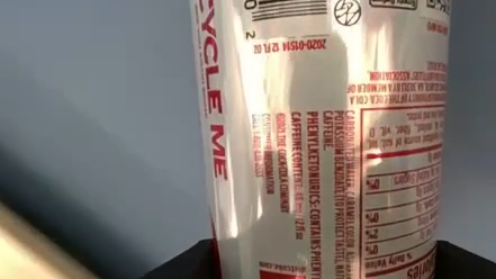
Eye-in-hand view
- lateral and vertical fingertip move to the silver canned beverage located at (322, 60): 0 cm to the left and 6 cm up
